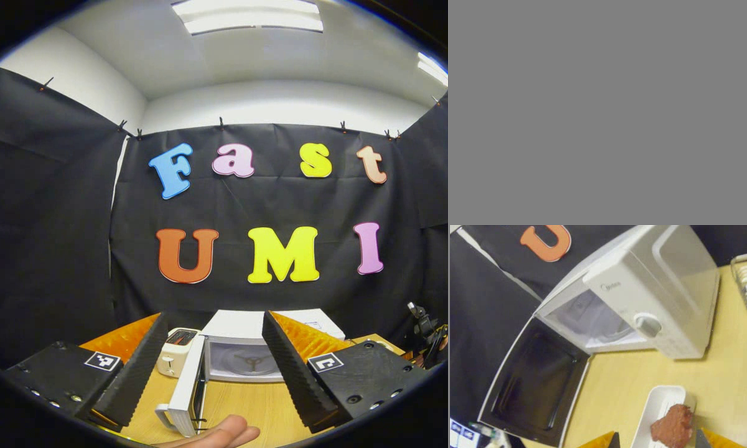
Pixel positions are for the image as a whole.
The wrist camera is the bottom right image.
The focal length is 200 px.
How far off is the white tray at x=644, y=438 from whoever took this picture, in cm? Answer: Somewhere near 26.9 centimetres.
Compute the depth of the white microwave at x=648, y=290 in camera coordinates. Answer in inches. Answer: It's about 8.8 inches away.
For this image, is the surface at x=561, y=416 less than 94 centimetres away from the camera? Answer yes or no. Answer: yes
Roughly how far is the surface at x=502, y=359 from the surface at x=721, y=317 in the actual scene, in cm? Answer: That's roughly 128.0 centimetres.
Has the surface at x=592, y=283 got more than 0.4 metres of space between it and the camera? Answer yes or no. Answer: no
